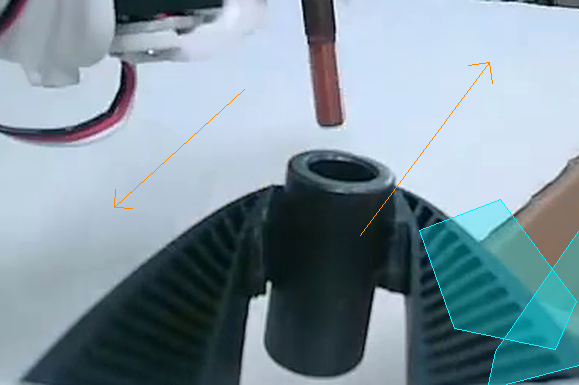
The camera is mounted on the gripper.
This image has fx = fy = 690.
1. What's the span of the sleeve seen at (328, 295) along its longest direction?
around 3.9 centimeters
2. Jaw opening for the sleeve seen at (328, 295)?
Looks like 2.1 centimeters.
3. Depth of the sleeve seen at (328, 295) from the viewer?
Approximately 11.4 centimeters.
